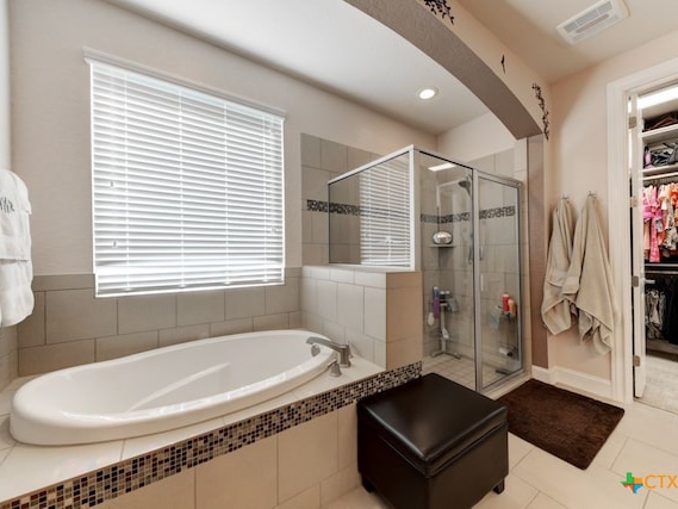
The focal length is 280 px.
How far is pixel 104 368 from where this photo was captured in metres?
1.43

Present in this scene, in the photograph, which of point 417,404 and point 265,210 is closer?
point 417,404

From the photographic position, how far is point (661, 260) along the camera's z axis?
2.78 meters

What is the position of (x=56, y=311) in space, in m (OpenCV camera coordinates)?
(-1.46, 0.30, 1.49)

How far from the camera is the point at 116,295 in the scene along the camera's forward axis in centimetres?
163

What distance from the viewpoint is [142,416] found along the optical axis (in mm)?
986

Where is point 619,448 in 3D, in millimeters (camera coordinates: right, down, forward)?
(1579, 1093, 1503)

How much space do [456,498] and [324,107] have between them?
2.62 meters

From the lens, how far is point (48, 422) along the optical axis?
93 cm

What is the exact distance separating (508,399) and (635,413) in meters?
0.77

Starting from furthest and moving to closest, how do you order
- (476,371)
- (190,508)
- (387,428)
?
(476,371) → (387,428) → (190,508)

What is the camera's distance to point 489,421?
1.18m

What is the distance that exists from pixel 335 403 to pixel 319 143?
194cm

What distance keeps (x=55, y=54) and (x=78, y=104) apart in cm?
25

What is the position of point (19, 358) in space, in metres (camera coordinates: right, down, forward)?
(-1.58, 0.51, 1.43)

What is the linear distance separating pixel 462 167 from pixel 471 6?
3.03ft

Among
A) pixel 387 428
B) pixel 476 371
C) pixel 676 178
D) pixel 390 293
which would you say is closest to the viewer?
pixel 387 428

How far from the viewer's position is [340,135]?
244 centimetres

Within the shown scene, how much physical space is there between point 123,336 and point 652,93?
13.0 ft

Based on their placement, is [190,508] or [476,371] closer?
[190,508]

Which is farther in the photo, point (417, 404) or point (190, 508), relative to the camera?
point (417, 404)

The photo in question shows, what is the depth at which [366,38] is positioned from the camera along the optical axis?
1.79 metres

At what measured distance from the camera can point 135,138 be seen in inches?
66.1
